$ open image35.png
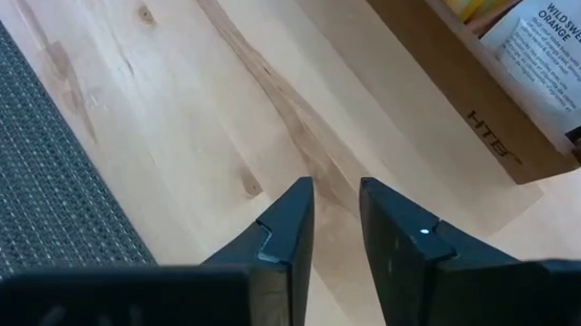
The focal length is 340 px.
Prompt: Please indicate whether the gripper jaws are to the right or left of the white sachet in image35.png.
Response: left

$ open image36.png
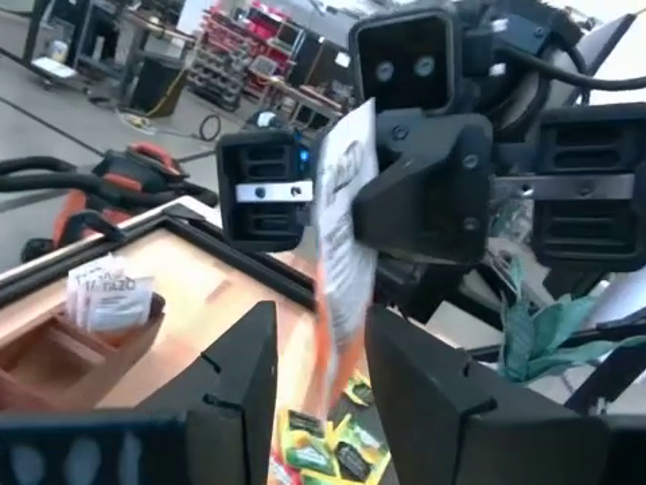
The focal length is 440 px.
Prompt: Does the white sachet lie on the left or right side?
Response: left

